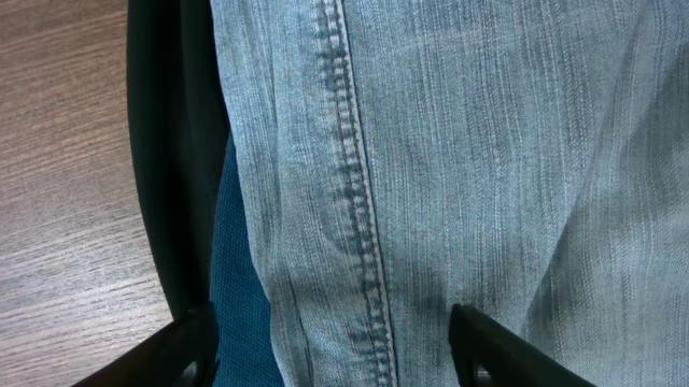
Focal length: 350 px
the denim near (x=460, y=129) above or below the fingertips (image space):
above
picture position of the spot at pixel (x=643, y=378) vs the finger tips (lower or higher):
lower
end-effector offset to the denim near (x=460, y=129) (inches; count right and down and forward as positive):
[+1.4, -1.8, +1.1]
